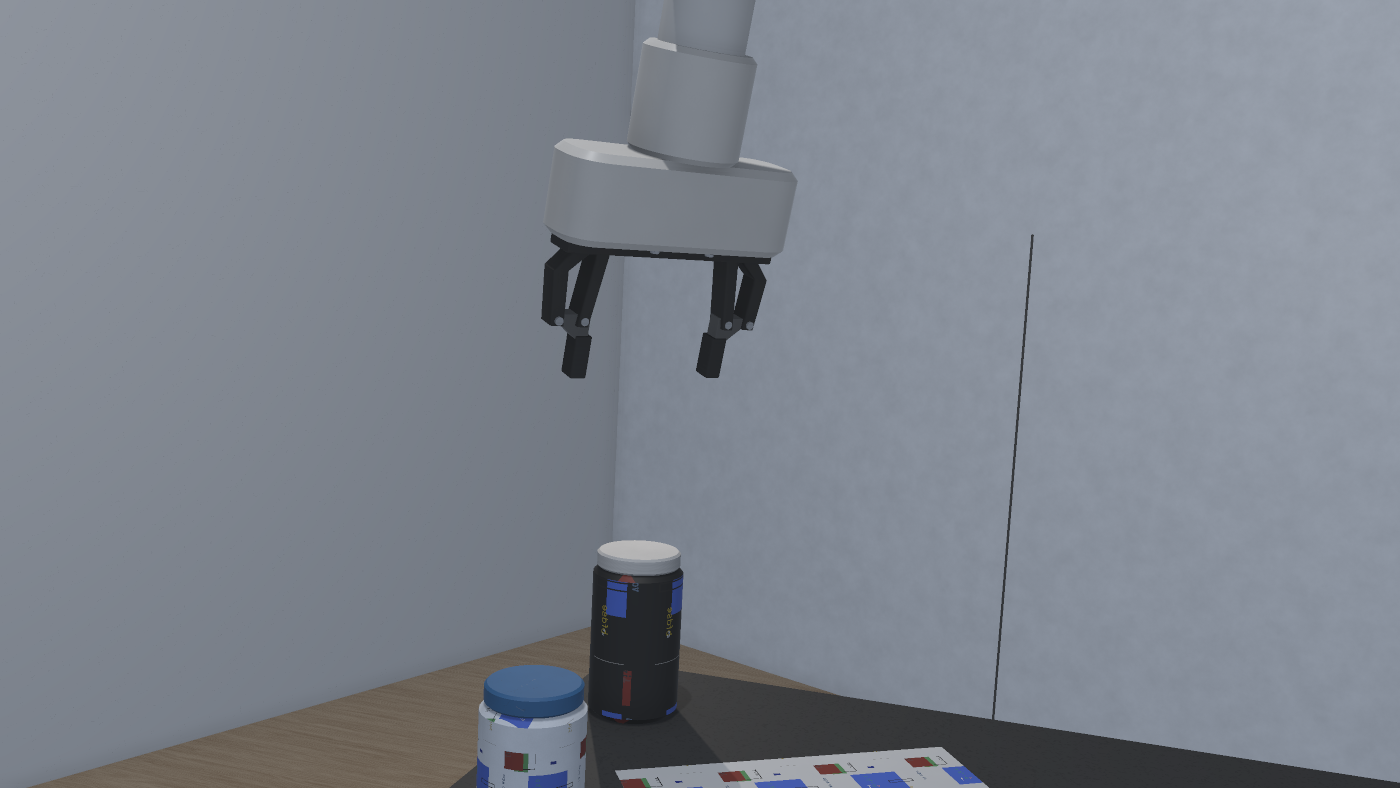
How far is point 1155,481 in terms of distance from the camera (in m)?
3.15

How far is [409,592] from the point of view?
3743 millimetres

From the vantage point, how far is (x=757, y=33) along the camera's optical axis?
387.4cm

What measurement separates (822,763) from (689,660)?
3075mm

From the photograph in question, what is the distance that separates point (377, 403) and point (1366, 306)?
2574 mm

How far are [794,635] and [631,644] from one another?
2.89 m

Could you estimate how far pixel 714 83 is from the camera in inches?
24.35

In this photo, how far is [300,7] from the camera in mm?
3247

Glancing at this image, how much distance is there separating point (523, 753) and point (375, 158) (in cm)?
288.2

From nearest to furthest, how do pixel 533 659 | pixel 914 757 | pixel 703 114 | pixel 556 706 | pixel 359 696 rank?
1. pixel 703 114
2. pixel 556 706
3. pixel 914 757
4. pixel 359 696
5. pixel 533 659

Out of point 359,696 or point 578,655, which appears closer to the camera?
point 359,696

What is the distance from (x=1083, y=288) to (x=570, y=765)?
2.67m

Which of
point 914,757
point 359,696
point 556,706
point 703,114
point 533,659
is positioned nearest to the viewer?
point 703,114

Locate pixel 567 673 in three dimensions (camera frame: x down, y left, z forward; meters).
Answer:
(0.206, 0.097, 0.911)

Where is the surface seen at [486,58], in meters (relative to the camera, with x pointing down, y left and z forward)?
(-1.012, 0.644, 3.735)

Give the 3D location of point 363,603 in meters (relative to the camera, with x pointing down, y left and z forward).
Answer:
(0.612, 0.983, 3.618)

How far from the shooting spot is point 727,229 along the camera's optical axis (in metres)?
0.66

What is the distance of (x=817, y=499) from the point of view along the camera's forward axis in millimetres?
3832

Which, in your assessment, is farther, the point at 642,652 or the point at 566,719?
the point at 642,652

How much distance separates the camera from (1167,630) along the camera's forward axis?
3.16 m

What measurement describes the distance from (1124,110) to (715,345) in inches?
108.54

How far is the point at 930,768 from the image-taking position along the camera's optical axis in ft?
3.46
